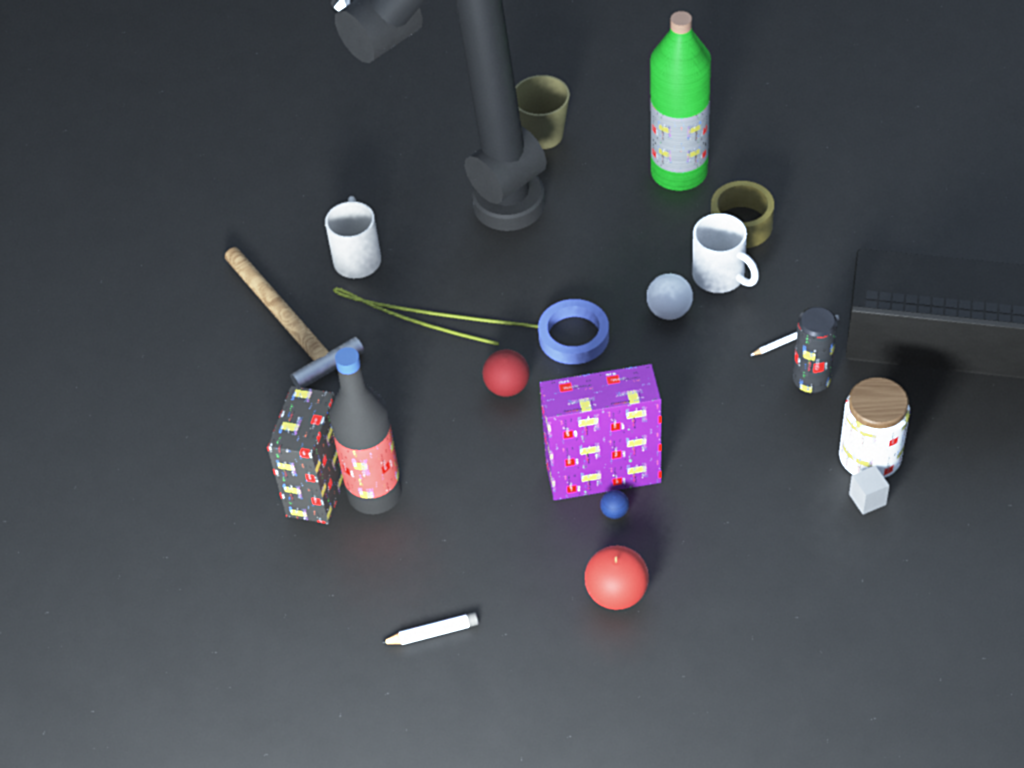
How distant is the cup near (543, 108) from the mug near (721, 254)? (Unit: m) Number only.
0.46
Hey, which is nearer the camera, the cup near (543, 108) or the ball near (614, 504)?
ball
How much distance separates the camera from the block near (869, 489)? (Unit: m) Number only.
2.56
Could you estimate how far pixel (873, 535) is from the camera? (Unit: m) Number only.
2.57
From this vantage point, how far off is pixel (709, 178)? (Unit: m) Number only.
2.98
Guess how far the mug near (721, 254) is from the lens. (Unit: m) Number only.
2.77
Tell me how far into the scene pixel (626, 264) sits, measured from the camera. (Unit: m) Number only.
2.89
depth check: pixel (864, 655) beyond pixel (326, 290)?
No
